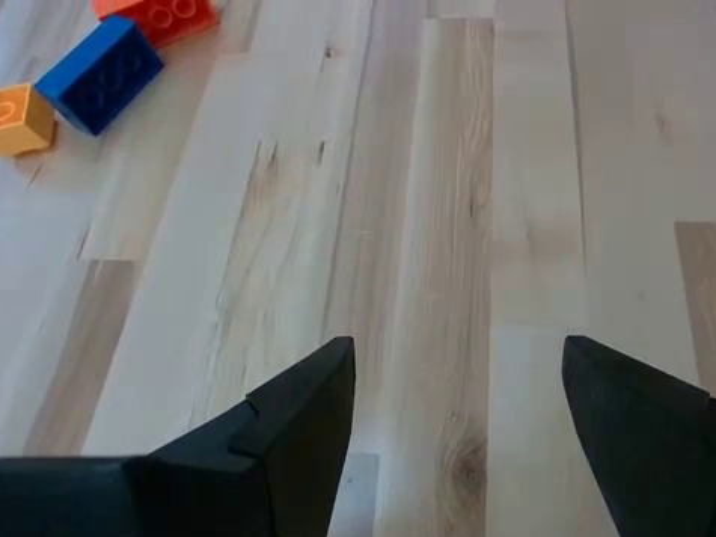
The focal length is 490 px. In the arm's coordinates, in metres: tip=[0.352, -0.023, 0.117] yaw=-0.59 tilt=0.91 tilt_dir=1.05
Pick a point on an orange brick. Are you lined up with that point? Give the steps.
Orange brick: pixel (11, 122)
Where the gripper would land, going straight down: (462, 457)
Gap right in the image ≈ -0.241 m
Gap up in the image ≈ 0.175 m
Image right, in the arm's axes = (cos(yaw), sin(yaw)) = (cos(-0.59), sin(-0.59)) = (0.831, -0.556)
Image up, in the arm's axes = (-sin(yaw), cos(yaw)) = (0.556, 0.831)
Move = gap right · image right + gap up · image up = -0.241 · (0.831, -0.556) + 0.175 · (0.556, 0.831) = (-0.103, 0.279) m
New position = tip + move = (0.352, -0.023) + (-0.103, 0.279) = (0.249, 0.256) m
Length of the move = √((-0.103)² + 0.279²) = 0.297 m
Lined up (within 0.02 m)? 0.297 ≥ 0.02, so no
